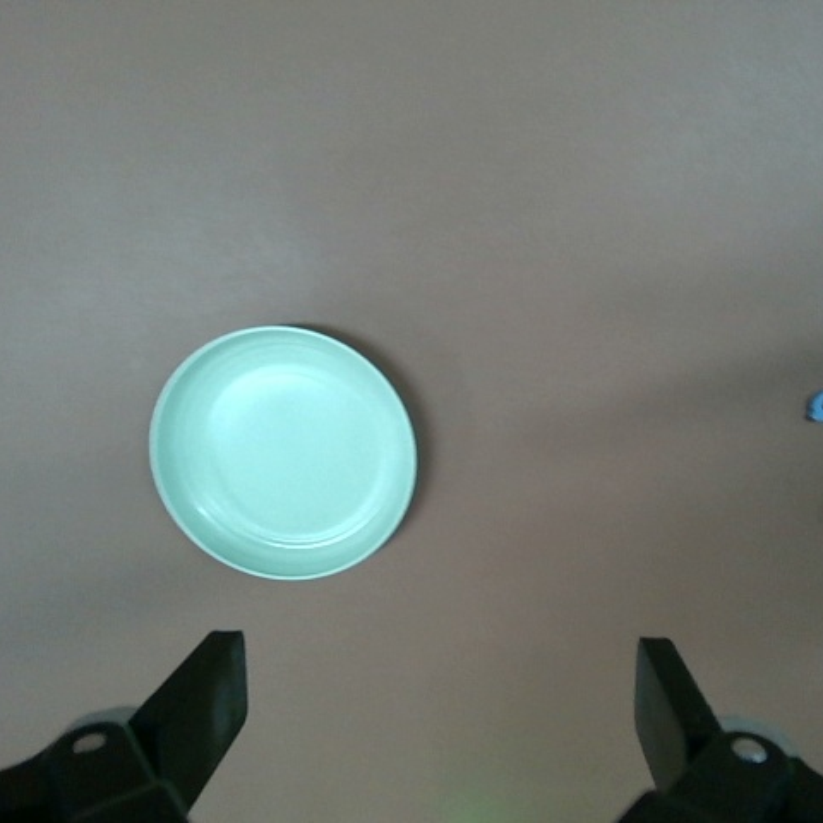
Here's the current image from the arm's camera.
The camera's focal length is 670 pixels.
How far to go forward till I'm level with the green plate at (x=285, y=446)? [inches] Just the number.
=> 14
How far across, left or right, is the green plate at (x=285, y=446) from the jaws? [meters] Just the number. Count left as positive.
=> 0.15
